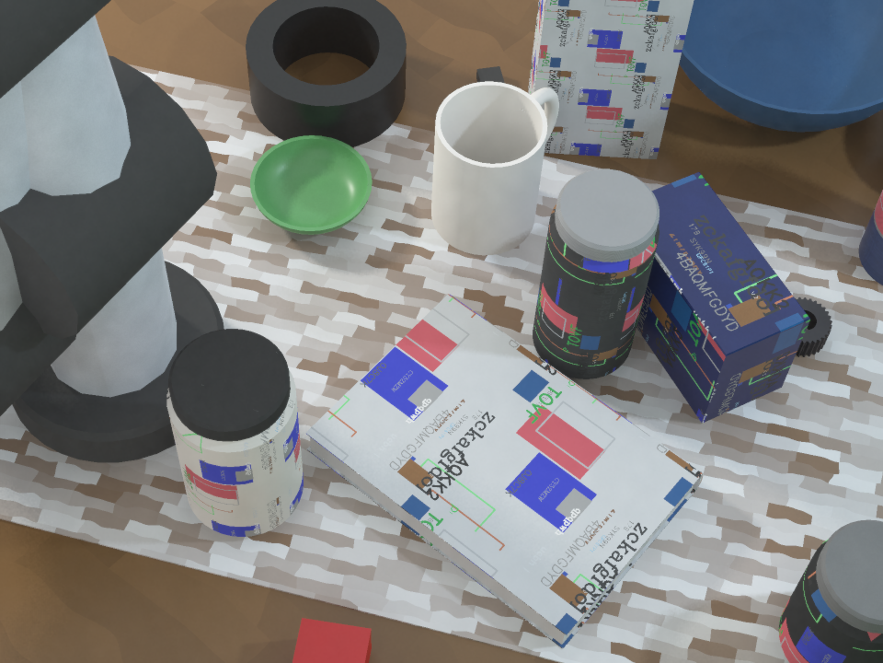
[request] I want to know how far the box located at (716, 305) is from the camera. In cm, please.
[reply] 95.8
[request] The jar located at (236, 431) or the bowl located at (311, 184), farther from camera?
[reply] bowl
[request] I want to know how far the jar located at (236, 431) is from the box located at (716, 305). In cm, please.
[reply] 31.0
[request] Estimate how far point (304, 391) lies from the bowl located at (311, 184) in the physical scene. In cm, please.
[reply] 16.7
